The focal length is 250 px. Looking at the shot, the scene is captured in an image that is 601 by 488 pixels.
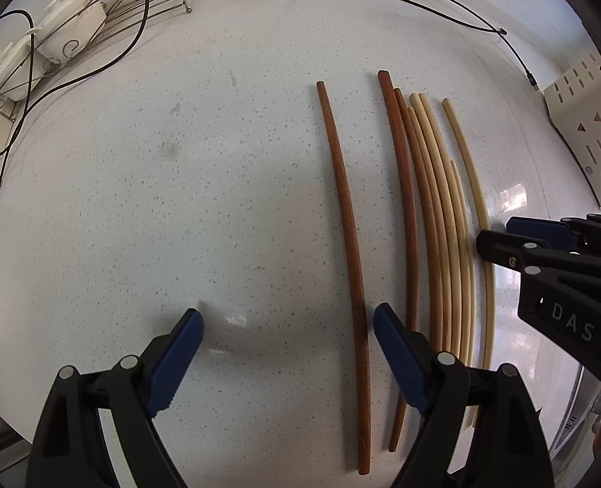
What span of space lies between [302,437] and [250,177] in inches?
5.98

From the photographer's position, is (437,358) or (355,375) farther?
(355,375)

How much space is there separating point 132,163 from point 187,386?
0.460 ft

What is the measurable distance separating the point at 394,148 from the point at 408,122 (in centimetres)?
2.2

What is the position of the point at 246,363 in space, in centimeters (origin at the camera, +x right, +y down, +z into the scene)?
(-2.8, 6.2, 11.6)

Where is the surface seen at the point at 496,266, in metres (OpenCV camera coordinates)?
(0.134, 0.015, 0.130)

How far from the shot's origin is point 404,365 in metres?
0.077

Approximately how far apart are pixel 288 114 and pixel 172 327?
0.139 metres

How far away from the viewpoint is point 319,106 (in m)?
0.135

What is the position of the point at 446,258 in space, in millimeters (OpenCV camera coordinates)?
(83, 8, 123)

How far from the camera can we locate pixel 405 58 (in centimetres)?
14.6

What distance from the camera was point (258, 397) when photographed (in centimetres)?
11.4

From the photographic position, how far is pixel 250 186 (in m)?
0.127

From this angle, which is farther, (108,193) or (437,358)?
(108,193)

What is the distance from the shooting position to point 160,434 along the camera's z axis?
106 millimetres

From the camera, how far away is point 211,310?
119 millimetres

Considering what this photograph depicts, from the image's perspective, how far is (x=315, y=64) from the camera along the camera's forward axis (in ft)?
0.459

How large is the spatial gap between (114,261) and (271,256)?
0.097 meters

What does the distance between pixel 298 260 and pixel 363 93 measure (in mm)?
117

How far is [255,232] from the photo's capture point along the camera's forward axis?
0.124 m
